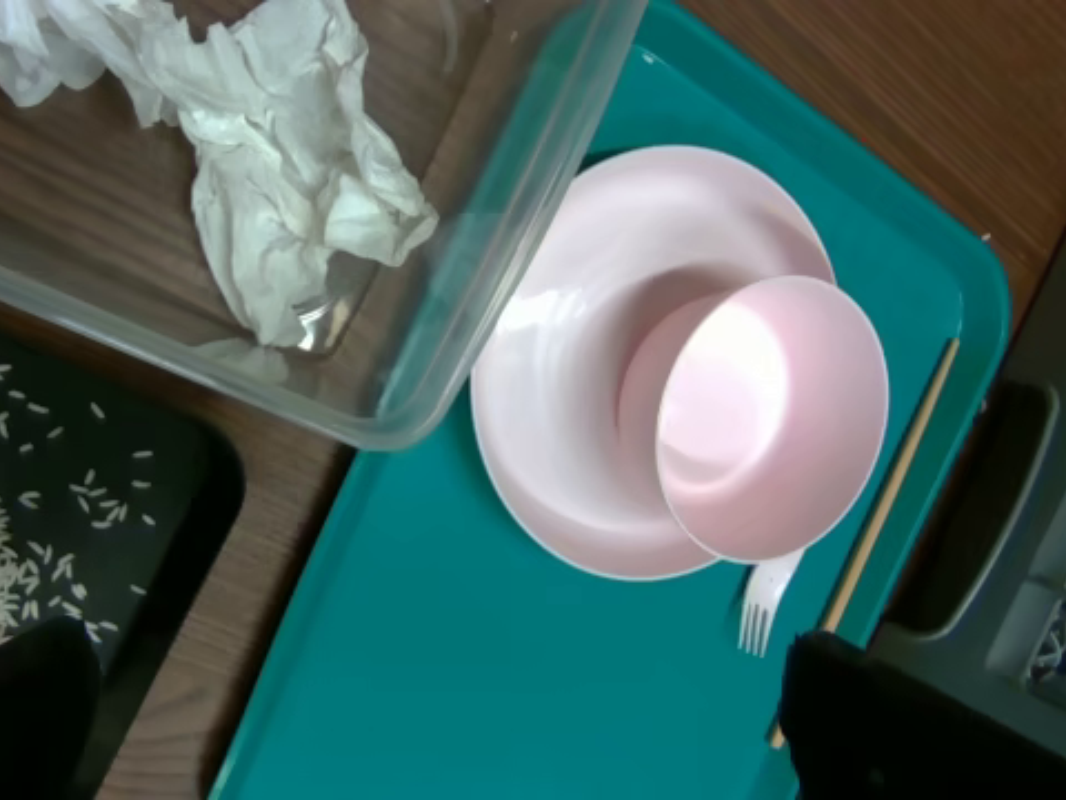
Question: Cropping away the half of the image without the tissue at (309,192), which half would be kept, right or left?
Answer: left

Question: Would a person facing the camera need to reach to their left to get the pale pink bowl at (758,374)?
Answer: yes

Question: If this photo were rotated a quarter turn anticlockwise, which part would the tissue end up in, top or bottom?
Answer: bottom

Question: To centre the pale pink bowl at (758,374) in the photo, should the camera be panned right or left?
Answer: right

